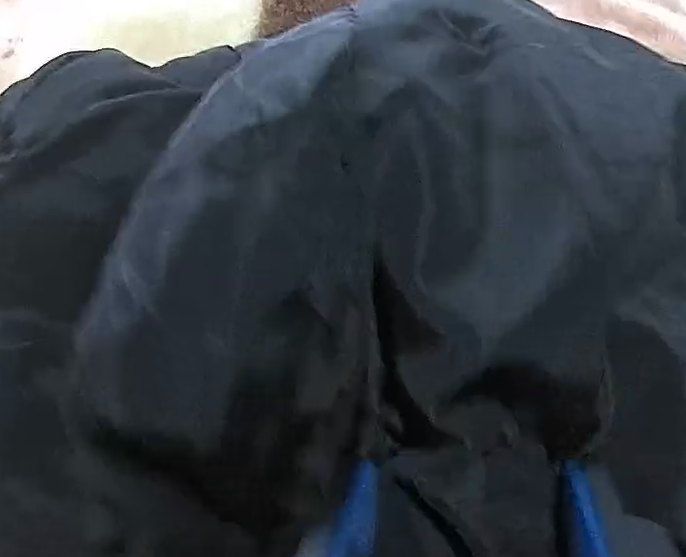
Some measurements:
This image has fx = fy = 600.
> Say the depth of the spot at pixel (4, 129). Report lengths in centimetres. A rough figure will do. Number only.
13
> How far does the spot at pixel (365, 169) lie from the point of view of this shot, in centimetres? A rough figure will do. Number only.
13
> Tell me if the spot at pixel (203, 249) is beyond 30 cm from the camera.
no
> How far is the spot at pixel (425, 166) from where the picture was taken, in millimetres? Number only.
127
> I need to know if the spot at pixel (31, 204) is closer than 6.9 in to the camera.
yes
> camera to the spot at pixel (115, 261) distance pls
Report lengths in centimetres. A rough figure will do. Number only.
12
